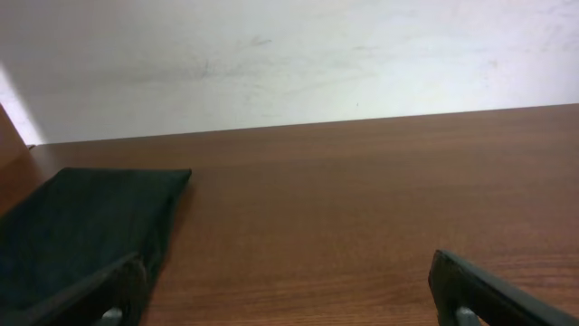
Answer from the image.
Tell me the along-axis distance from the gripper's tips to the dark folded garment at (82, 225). 21.4 cm
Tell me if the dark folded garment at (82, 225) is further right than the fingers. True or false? false
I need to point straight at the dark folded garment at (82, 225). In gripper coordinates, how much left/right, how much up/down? left by 25.3 cm; down by 15.2 cm
